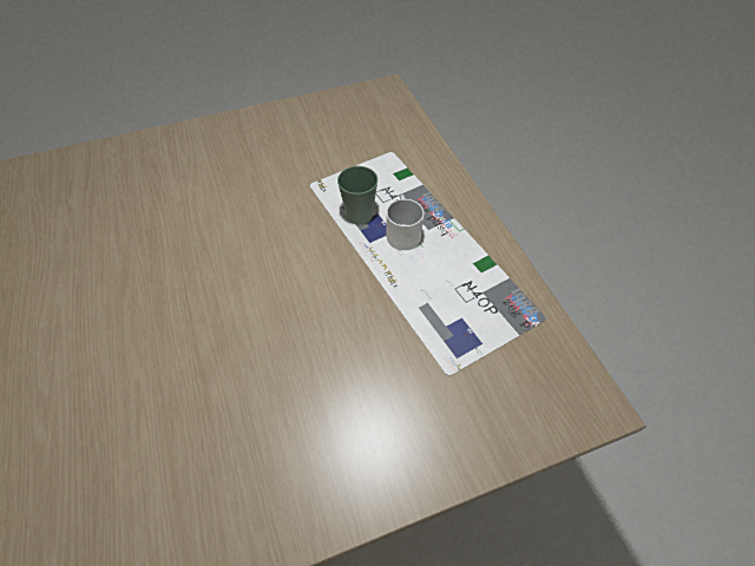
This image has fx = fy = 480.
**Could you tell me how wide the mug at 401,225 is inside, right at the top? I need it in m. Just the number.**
0.077

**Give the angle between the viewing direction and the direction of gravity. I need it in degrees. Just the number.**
35

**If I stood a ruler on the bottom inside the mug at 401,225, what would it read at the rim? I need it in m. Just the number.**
0.080

